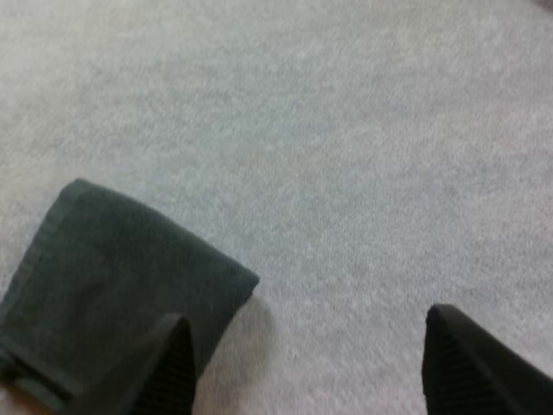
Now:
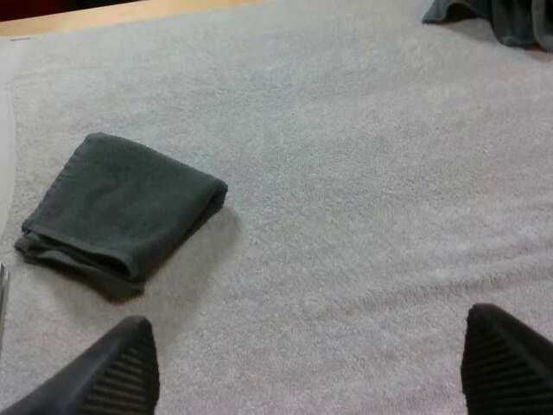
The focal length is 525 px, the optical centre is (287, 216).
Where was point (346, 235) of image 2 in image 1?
[408, 352]
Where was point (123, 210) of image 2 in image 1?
[124, 325]
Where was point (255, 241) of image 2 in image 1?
[294, 354]
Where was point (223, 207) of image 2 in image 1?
[251, 297]
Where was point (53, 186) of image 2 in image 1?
[21, 269]
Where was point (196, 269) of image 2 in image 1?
[222, 400]
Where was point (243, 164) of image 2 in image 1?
[273, 225]
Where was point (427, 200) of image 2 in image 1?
[507, 299]
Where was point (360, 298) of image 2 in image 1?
out of view
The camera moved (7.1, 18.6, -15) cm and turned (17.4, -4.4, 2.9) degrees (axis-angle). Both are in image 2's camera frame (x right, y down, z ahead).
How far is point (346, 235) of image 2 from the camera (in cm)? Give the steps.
In image 1: (408, 352)
Lens distortion: small
Without the rotation = (408, 352) rotated by (-17.4, 4.4, -2.9) degrees = (484, 540)
Shift in y = 540 − 235 = 305 px
Pixels from centre = 540 − 216 = 324 px
Depth = (focal length × move down − pixels from centre × move ahead) / shift = (525 × 18.6 − 324 × (-15)) / 305 = (9765 − (-4860)) / 305 = 14625 / 305 = 48.0 cm
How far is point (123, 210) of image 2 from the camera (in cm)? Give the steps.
In image 1: (124, 325)
Lens distortion: small
Without the rotation = (124, 325) rotated by (-17.4, 4.4, -2.9) degrees = (161, 512)
Shift in y = 512 − 210 = 302 px
Pixels from centre = 512 − 216 = 296 px
Depth = (focal length × move down − pixels from centre × move ahead) / shift = (525 × 18.6 − 296 × (-15)) / 302 = (9765 − (-4440)) / 302 = 14205 / 302 = 47.0 cm
